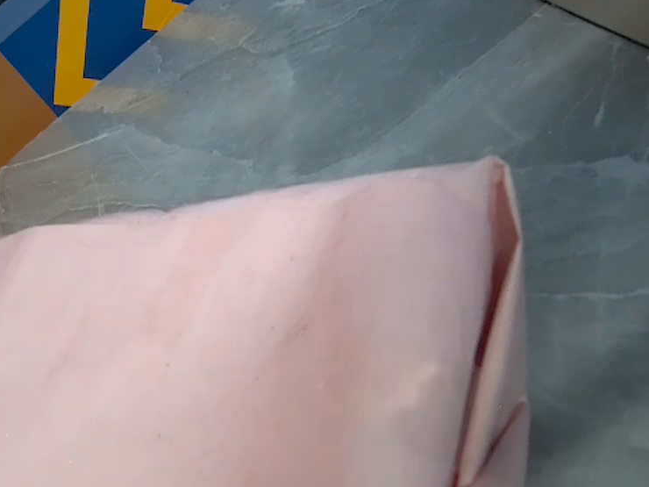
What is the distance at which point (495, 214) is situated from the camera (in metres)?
0.11

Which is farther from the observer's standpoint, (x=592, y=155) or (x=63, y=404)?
(x=592, y=155)

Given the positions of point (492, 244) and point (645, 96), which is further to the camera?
point (645, 96)

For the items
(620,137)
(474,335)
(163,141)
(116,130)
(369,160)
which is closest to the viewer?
(474,335)

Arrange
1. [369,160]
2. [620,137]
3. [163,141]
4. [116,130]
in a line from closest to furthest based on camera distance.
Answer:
[620,137]
[369,160]
[163,141]
[116,130]

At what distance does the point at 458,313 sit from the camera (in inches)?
3.92

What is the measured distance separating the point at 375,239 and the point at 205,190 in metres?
0.20

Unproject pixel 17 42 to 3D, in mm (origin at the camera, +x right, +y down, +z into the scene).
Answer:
(-209, -125, 407)

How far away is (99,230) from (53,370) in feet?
0.13

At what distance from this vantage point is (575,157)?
21.4 cm

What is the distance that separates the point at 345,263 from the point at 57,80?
0.39 meters

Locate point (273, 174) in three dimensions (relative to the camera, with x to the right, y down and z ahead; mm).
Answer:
(-25, -29, 280)

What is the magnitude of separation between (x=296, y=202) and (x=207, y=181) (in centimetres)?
18.2

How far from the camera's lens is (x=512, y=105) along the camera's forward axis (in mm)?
241

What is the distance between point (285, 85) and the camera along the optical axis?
12.61 inches

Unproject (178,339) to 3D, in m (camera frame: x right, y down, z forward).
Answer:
(-0.032, 0.019, 0.123)

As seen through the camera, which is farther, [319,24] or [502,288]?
[319,24]

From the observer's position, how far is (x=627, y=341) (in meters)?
0.17

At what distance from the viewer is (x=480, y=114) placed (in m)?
0.25

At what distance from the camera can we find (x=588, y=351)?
0.17 metres

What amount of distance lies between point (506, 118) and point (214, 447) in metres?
0.18

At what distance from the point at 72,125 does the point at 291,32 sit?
0.17 m

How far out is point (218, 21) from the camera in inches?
15.72
